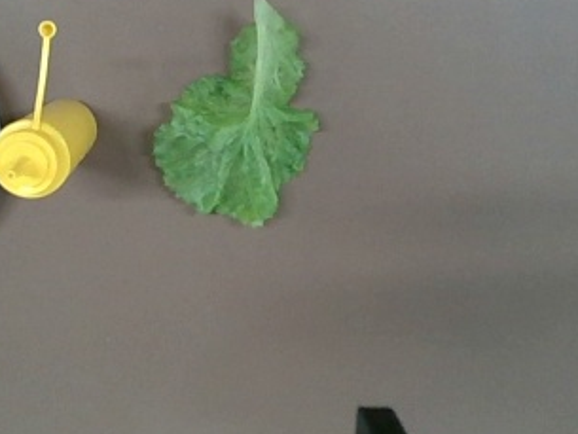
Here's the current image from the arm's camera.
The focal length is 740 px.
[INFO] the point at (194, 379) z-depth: 617 mm
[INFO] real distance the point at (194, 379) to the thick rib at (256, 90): 248 mm
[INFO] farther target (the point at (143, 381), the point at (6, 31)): the point at (143, 381)
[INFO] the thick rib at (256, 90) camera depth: 536 mm
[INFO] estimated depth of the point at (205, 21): 545 mm
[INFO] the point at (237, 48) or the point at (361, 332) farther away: the point at (361, 332)
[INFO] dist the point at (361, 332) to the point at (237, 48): 255 mm
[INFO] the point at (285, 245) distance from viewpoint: 599 mm
